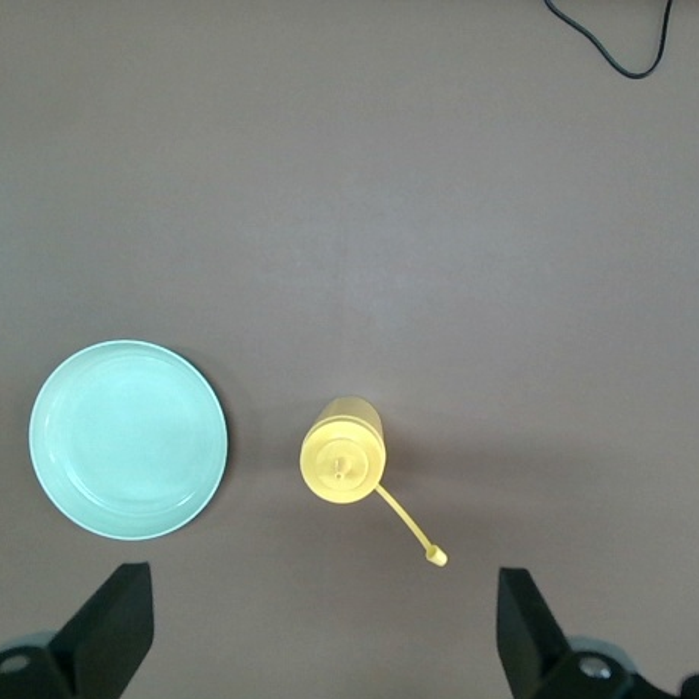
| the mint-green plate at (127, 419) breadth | 19.6 centimetres. |
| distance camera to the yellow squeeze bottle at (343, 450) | 42.3 centimetres. |
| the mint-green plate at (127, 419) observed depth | 59.4 centimetres. |
